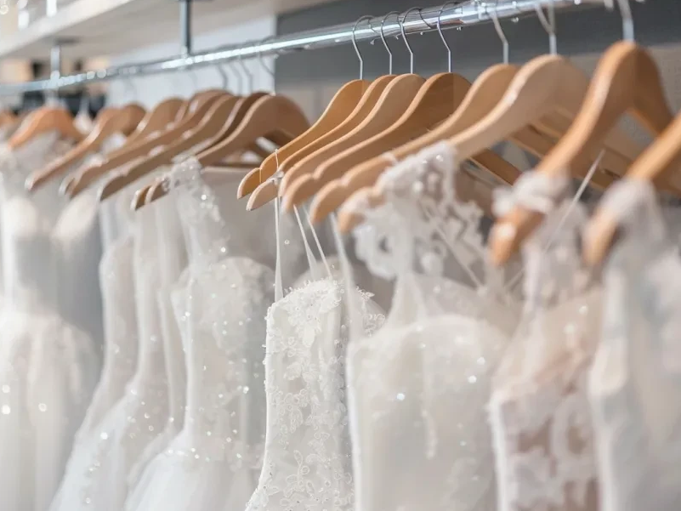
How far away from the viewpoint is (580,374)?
0.66 metres

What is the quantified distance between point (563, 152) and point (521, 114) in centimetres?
10

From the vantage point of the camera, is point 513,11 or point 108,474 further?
point 108,474

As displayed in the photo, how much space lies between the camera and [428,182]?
727 millimetres

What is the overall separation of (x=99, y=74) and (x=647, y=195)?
4.42 feet

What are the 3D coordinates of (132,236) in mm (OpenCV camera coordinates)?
(-312, -28, 1411)

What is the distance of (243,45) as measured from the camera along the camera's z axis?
1243 mm

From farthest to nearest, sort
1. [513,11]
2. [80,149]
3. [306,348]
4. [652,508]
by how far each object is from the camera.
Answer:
[80,149] → [306,348] → [513,11] → [652,508]

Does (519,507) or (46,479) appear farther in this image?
(46,479)

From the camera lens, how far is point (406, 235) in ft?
2.41

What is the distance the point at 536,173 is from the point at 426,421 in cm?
25

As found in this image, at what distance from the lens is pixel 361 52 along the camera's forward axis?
1451mm

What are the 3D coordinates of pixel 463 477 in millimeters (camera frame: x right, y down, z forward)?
(98, 177, 759)

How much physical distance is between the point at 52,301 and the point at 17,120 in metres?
0.63

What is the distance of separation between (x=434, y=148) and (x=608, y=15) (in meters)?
0.42

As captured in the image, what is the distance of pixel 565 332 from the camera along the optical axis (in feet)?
2.15

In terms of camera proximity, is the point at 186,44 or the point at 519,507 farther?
the point at 186,44

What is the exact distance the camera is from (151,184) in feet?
3.90

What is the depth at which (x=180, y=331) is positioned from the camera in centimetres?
123

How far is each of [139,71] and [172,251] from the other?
409 mm

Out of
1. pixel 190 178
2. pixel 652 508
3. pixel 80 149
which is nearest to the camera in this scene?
pixel 652 508

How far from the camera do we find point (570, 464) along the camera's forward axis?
65 centimetres

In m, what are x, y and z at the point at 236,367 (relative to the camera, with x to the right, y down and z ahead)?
(-0.13, 0.14, 1.18)
